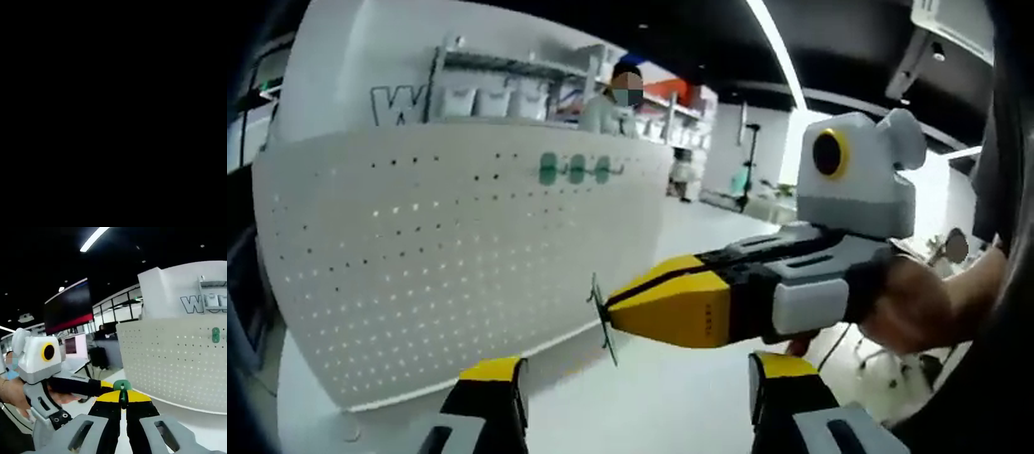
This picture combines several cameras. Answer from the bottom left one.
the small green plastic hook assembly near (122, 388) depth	0.117 m.
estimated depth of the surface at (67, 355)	0.947 m.
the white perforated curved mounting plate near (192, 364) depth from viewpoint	0.240 m.
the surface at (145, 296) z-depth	2.593 m.
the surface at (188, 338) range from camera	0.241 m.
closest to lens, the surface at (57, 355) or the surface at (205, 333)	The surface at (57, 355).
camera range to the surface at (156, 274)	2.117 m.
